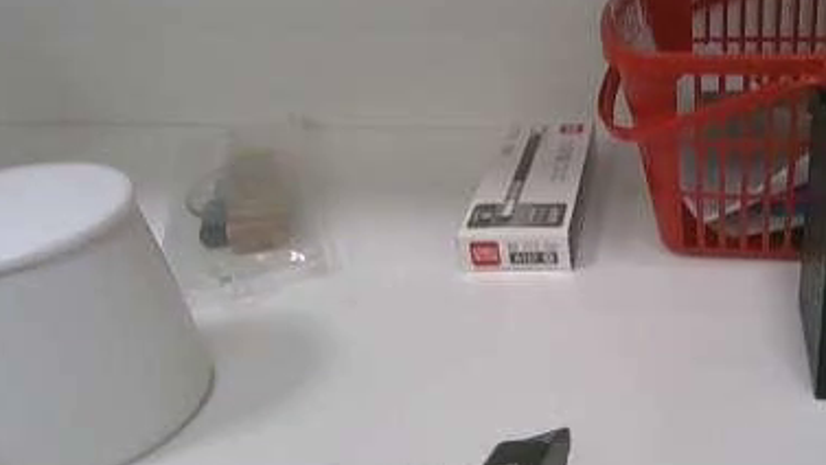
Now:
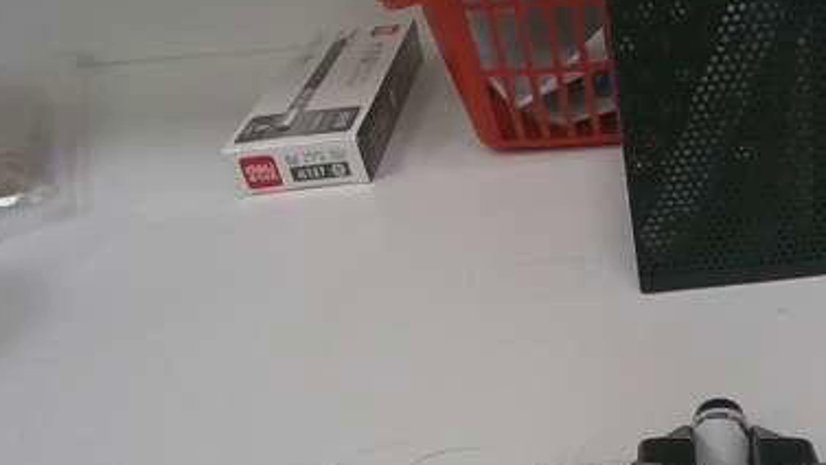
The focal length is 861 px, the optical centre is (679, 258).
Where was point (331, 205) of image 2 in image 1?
[542, 289]
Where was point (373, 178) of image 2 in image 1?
[575, 267]
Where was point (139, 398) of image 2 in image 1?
[420, 443]
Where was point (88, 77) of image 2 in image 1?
[310, 140]
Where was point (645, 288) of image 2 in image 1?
[818, 395]
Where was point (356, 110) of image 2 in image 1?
[563, 208]
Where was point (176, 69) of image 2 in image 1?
[382, 139]
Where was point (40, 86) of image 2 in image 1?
[280, 149]
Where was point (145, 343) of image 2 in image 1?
[414, 396]
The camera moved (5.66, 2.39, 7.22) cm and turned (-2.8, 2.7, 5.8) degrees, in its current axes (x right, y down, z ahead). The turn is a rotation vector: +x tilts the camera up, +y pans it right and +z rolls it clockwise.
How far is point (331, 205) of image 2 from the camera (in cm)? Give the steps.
In image 1: (542, 289)
Lens distortion: small
With the camera's turn undone = (542, 289) rotated by (2.8, -2.7, -5.8) degrees = (502, 263)
Shift in x = 502 − 331 = 171 px
Pixels from centre = 502 − 679 = -177 px
Depth = (focal length × move right − pixels from centre × move ahead) / shift = (861 × 5.66 − (-177) × 7.22) / 171 = (4873.26 − (-1277.94)) / 171 = 6151.2 / 171 = 36.0 cm
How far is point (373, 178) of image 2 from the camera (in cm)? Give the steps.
In image 1: (575, 267)
Lens distortion: small
With the camera's turn undone = (575, 267) rotated by (2.8, -2.7, -5.8) degrees = (533, 237)
Shift in x = 533 − 373 = 160 px
Pixels from centre = 533 − 679 = -146 px
Depth = (focal length × move right − pixels from centre × move ahead) / shift = (861 × 5.66 − (-146) × 7.22) / 160 = (4873.26 − (-1054.12)) / 160 = 5927.38 / 160 = 37.0 cm
